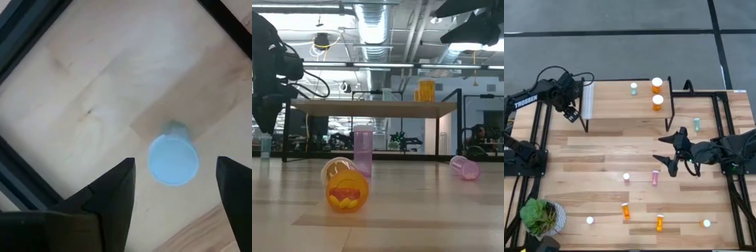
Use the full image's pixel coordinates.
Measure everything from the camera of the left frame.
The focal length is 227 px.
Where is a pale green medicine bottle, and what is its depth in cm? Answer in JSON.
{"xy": [173, 161], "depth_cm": 11.9}
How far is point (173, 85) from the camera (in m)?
0.17
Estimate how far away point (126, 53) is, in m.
0.17
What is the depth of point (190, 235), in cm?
19.1
